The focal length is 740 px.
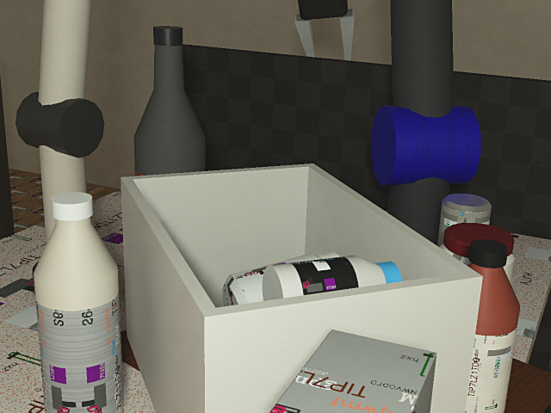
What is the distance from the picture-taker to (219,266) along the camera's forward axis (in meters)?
0.77

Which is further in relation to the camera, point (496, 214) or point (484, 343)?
point (496, 214)

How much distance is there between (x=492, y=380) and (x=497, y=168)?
0.54 m

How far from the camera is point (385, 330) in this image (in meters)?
0.50

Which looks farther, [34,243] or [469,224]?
[34,243]

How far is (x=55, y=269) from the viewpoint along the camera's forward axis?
0.56 meters

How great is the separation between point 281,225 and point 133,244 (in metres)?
0.17

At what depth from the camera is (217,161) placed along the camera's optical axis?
50.82 inches

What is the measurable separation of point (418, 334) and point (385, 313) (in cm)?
3.5

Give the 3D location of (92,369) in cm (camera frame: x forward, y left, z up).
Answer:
(58.5, 14.3, -12.8)

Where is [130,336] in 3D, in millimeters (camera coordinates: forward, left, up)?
(741, 144, -130)

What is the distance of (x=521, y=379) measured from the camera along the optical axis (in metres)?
0.70

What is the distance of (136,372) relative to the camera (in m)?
0.70

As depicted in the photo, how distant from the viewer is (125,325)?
2.589 feet

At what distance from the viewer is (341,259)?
549 millimetres

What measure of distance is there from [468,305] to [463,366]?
5.0 centimetres

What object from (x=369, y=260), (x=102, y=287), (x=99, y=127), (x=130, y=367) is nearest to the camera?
(x=102, y=287)

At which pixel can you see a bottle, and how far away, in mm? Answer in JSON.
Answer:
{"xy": [78, 314], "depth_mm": 566}
